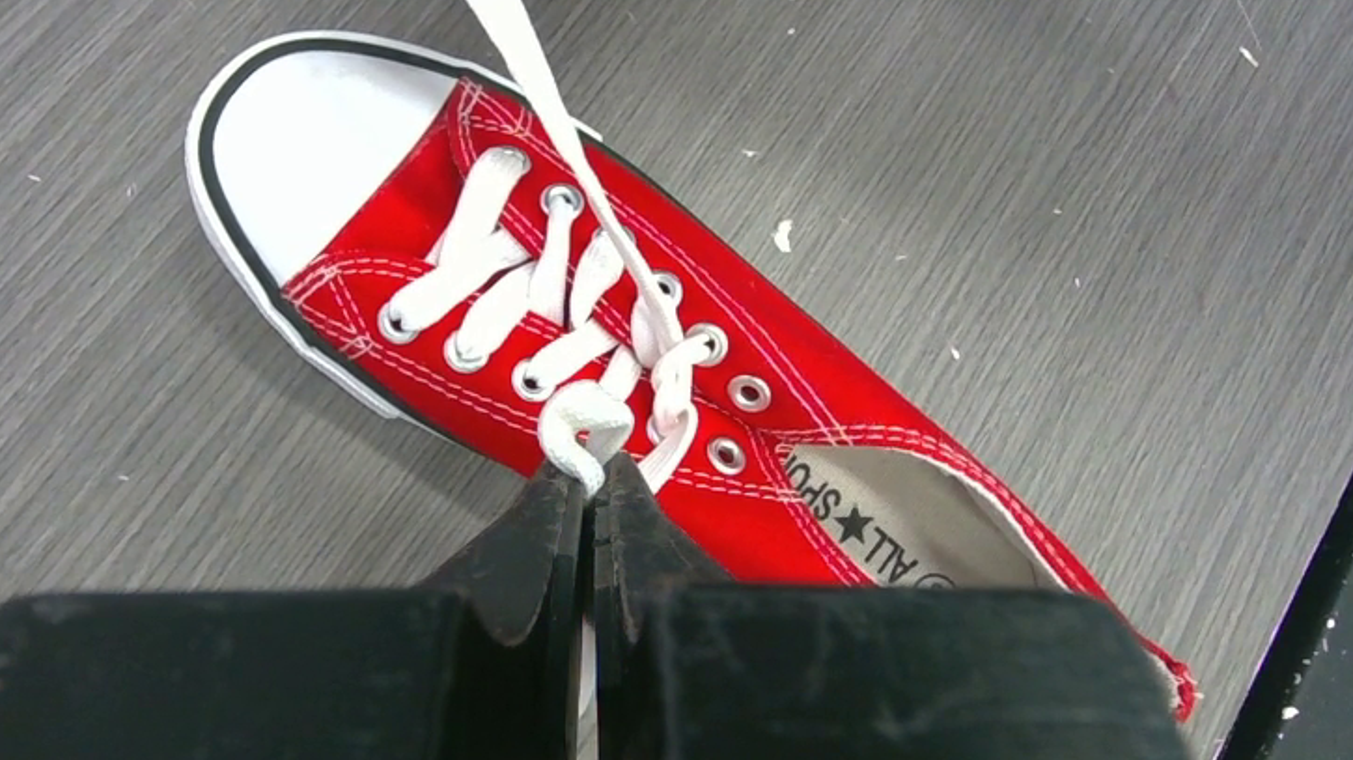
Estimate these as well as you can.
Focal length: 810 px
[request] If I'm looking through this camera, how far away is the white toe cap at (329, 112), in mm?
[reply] 184 millimetres from the camera.
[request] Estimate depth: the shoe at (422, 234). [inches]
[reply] 7.3 inches from the camera.
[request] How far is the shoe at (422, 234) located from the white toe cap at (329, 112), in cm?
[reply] Roughly 3.5 centimetres.
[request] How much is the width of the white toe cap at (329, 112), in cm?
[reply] Somewhere near 5.1 centimetres.
